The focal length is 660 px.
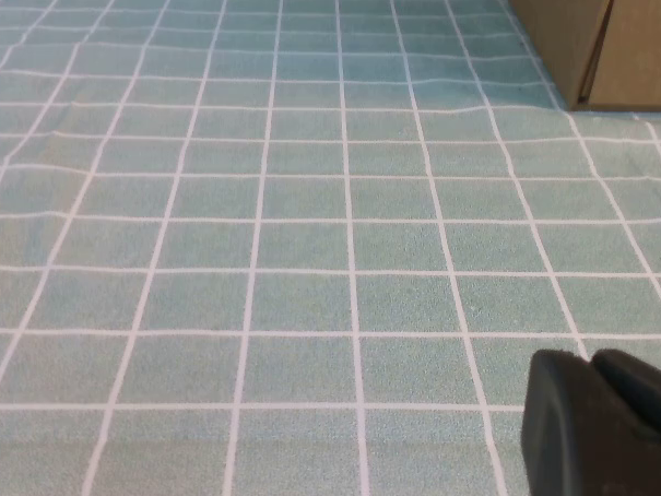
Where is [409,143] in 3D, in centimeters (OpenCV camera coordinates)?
(4.7, -6.2, 39.5)

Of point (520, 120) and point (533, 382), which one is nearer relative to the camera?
point (533, 382)

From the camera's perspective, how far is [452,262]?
0.316m

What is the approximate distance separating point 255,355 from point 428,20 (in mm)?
363

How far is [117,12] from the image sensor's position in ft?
1.760

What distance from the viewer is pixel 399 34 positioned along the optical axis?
514 mm

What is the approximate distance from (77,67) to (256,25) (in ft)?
0.454

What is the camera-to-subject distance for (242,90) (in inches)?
17.42

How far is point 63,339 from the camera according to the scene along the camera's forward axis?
0.279 m

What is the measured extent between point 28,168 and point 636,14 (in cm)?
34.8

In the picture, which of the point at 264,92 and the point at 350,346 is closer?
the point at 350,346

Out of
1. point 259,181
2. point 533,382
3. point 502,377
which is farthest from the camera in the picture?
point 259,181

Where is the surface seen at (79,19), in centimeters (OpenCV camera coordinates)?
(-19.6, -17.8, 52.7)

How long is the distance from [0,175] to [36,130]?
4.7 cm

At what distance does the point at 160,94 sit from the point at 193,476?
0.279 metres

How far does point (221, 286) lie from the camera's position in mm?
302

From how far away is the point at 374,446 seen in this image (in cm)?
24.1

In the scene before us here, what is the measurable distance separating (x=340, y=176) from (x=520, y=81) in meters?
0.168

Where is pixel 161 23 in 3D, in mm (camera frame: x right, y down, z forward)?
(-131, -174, 522)

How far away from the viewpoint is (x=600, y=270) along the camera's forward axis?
312 mm

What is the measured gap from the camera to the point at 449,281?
1.004 ft

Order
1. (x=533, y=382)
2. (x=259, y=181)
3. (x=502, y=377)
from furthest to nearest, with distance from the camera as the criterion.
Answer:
(x=259, y=181), (x=502, y=377), (x=533, y=382)

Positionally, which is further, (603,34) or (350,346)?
(603,34)
